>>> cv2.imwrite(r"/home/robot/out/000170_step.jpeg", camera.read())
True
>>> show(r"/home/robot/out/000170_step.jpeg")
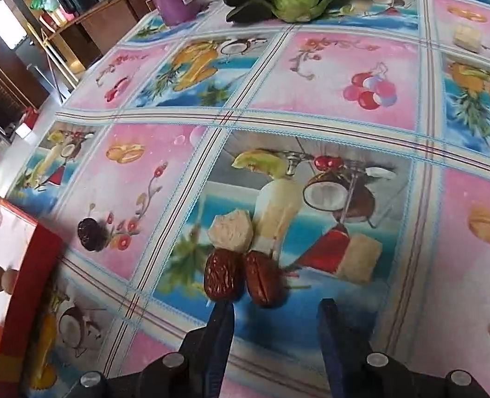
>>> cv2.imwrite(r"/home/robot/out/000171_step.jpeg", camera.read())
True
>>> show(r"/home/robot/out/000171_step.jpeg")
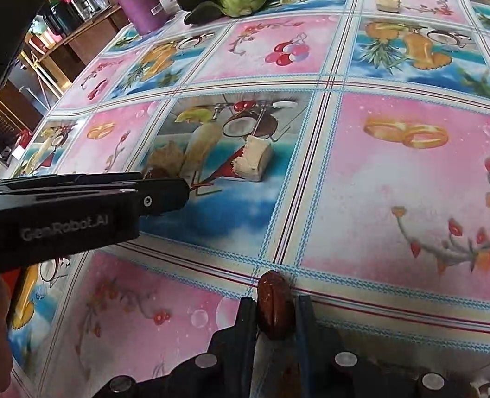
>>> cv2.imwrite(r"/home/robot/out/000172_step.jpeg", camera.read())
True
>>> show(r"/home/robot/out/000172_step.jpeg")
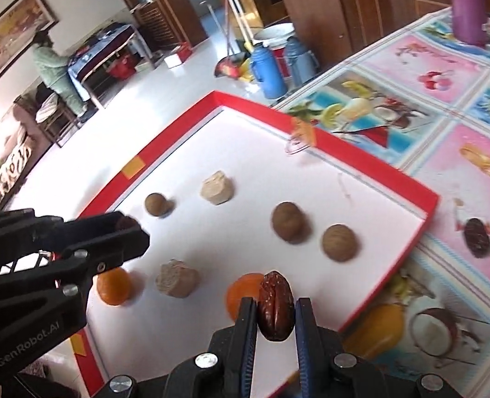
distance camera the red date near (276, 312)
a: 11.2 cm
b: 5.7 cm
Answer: a: 11.2 cm
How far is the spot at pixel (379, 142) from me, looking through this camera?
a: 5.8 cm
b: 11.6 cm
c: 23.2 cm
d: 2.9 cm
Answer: c: 23.2 cm
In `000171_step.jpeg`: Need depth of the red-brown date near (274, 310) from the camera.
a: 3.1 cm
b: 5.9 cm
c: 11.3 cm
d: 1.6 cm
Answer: c: 11.3 cm
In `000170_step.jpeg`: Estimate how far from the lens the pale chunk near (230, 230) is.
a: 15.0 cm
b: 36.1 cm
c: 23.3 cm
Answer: a: 15.0 cm
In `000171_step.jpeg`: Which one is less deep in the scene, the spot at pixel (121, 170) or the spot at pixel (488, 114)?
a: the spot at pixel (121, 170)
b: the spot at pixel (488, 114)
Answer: b: the spot at pixel (488, 114)
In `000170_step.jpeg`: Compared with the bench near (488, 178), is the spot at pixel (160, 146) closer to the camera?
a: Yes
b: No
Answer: b: No
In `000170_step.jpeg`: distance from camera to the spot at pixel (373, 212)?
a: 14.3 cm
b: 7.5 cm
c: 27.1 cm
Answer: a: 14.3 cm
